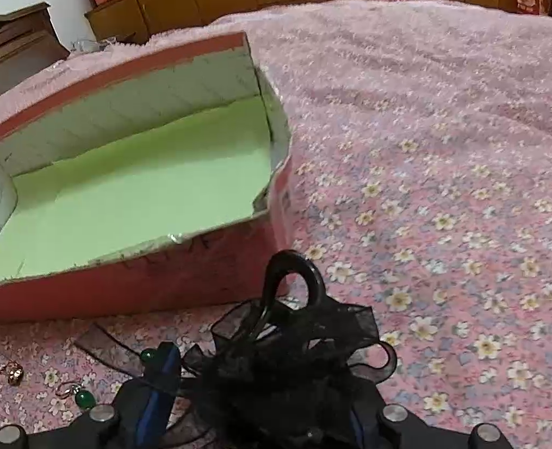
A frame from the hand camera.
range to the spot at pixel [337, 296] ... 14.4 cm
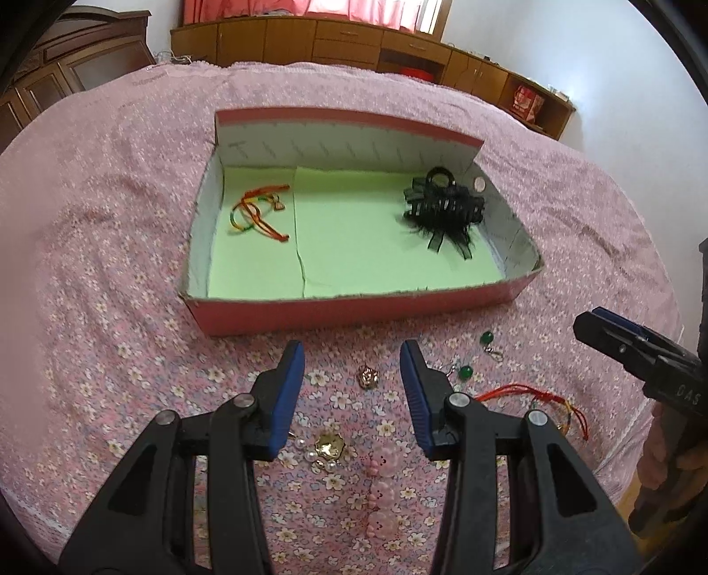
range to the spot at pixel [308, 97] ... 41.5 cm
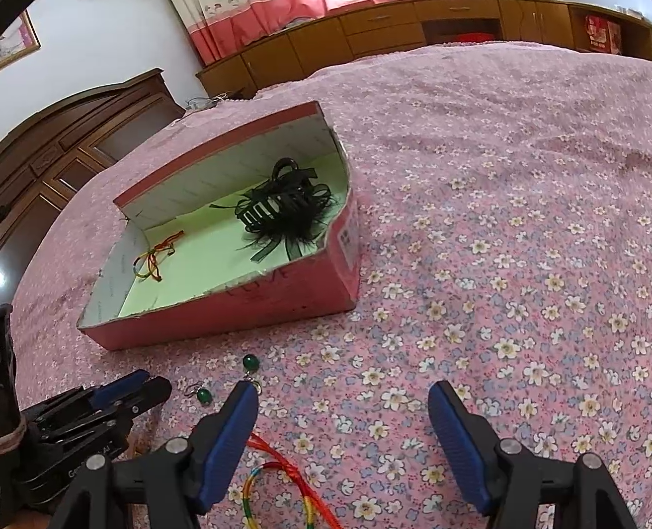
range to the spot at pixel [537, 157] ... 19.9 cm
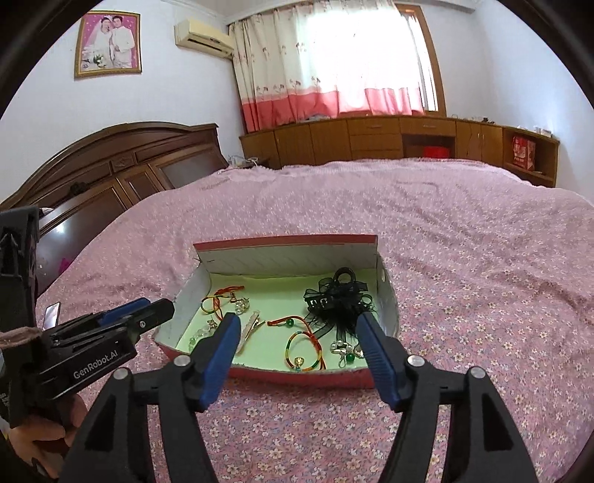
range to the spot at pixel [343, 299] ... 25.3 cm
